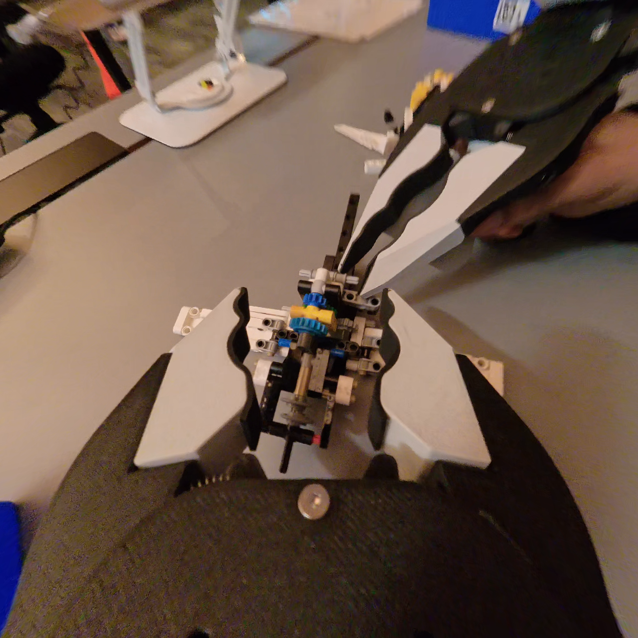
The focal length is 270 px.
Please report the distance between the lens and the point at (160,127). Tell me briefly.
Depth: 37.3 cm.
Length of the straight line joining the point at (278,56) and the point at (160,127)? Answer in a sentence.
It comes to 25.2 cm.
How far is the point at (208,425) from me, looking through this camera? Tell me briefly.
Close to 6.8 cm.
